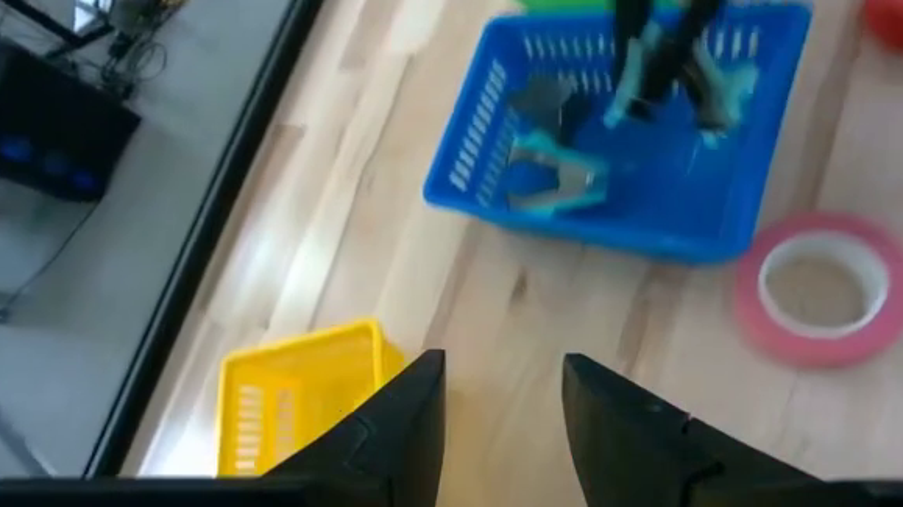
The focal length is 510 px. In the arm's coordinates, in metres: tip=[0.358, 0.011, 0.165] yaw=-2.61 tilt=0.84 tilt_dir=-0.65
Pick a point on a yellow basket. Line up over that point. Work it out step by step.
Yellow basket: at (295, 382)
Spot straight below the gripper: (612, 447)
Offset right in the image ~ -0.191 m
Offset up in the image ~ 0.048 m
Image right, in the arm's axes = (cos(yaw), sin(yaw)) = (cos(-2.61), sin(-2.61)) = (-0.862, -0.507)
Image up, in the arm's axes = (-sin(yaw), cos(yaw)) = (0.507, -0.862)
Move = offset right * image right + offset up * image up = -0.191 * (-0.862, -0.507) + 0.048 * (0.507, -0.862) = (0.189, 0.055) m
Goal = tip + move = (0.358, 0.011) + (0.189, 0.055) = (0.547, 0.066) m
Distance to move = sqrt(0.189**2 + 0.055**2) = 0.197 m
Lined up before the move (within 0.02 m)? 0.197 >= 0.02, so no
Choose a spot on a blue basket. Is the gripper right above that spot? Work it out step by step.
Blue basket: at (677, 212)
Spot straight below the gripper: (612, 447)
Offset right in the image ~ 0.049 m
Offset up in the image ~ 0.113 m
Image right, in the arm's axes = (cos(yaw), sin(yaw)) = (cos(-2.61), sin(-2.61)) = (-0.862, -0.507)
Image up, in the arm's axes = (-sin(yaw), cos(yaw)) = (0.507, -0.862)
Move = offset right * image right + offset up * image up = 0.049 * (-0.862, -0.507) + 0.113 * (0.507, -0.862) = (0.015, -0.122) m
Goal = tip + move = (0.358, 0.011) + (0.015, -0.122) = (0.373, -0.111) m
Distance to move = sqrt(0.015**2 + (-0.122)**2) = 0.123 m
Lined up (within 0.02 m)? 0.123 >= 0.02, so no
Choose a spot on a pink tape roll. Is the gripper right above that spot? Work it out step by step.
Pink tape roll: at (836, 236)
Spot straight below the gripper: (612, 447)
Offset right in the image ~ 0.105 m
Offset up in the image ~ 0.075 m
Image right, in the arm's axes = (cos(yaw), sin(yaw)) = (cos(-2.61), sin(-2.61)) = (-0.862, -0.507)
Image up, in the arm's axes = (-sin(yaw), cos(yaw)) = (0.507, -0.862)
Move = offset right * image right + offset up * image up = 0.105 * (-0.862, -0.507) + 0.075 * (0.507, -0.862) = (-0.052, -0.118) m
Goal = tip + move = (0.358, 0.011) + (-0.052, -0.118) = (0.306, -0.107) m
Distance to move = sqrt((-0.052)**2 + (-0.118)**2) = 0.129 m
Lined up (within 0.02 m)? 0.129 >= 0.02, so no
